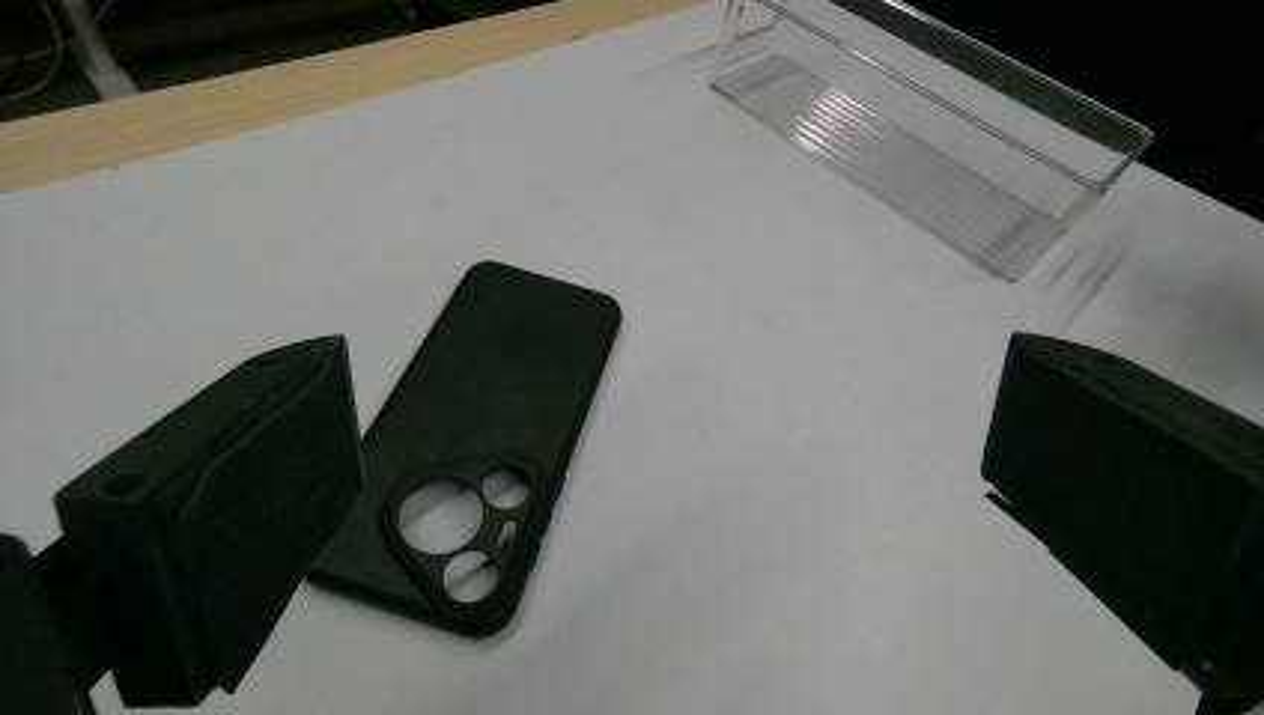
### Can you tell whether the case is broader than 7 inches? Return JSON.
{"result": false}

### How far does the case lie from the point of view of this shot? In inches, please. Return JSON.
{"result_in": 10.1}

